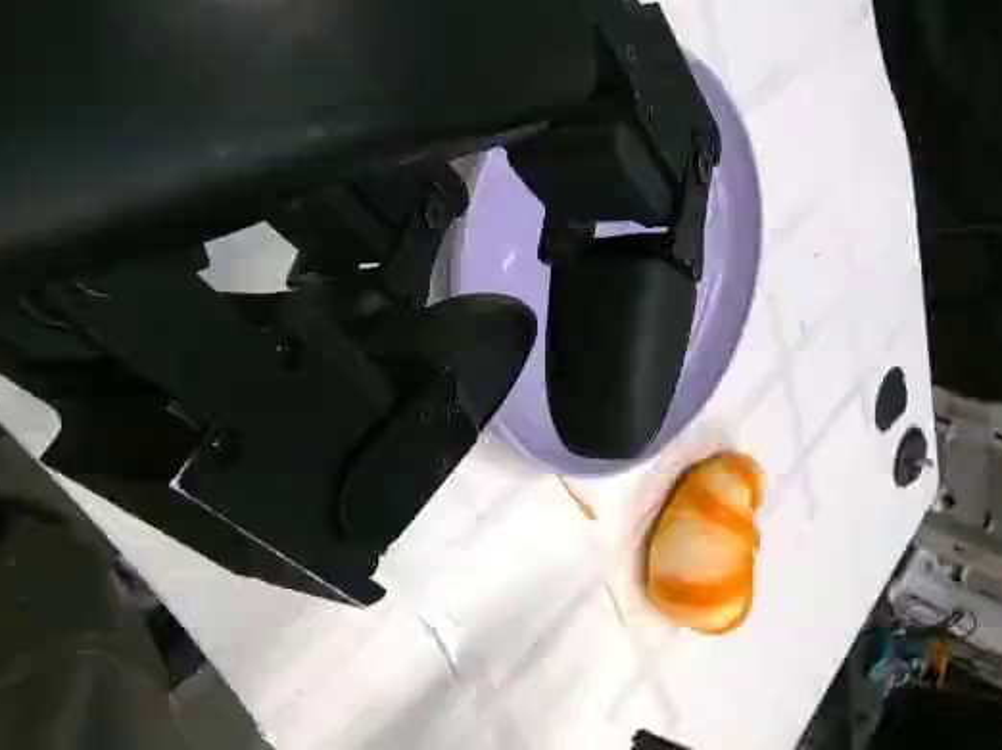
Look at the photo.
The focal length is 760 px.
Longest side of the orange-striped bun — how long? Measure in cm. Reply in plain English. Looks like 9.5 cm.
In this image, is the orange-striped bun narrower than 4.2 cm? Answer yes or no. no
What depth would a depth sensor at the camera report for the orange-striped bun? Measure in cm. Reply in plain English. Roughly 40.4 cm.
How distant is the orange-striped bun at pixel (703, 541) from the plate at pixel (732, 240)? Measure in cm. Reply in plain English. Looks like 16.2 cm.
